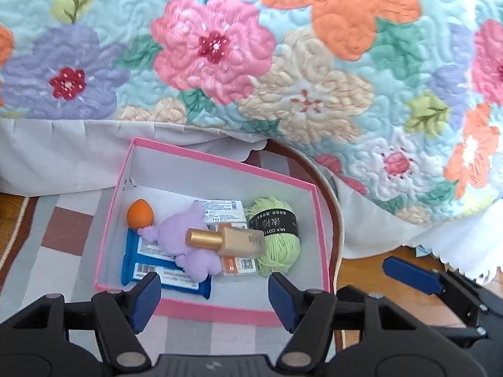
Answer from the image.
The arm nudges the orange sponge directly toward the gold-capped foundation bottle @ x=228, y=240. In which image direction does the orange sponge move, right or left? right
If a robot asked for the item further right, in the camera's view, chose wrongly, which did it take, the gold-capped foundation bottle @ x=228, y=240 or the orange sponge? the orange sponge
